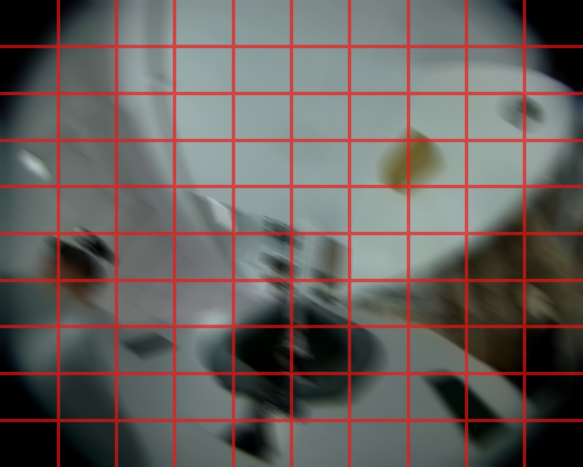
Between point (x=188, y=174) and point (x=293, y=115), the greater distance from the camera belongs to point (x=188, y=174).
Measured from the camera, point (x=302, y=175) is 804 mm away.
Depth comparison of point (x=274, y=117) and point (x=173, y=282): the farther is point (x=173, y=282).
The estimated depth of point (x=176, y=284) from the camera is 2957 mm.
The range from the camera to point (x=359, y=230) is 578 mm.
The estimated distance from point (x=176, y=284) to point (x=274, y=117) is 4377 mm.
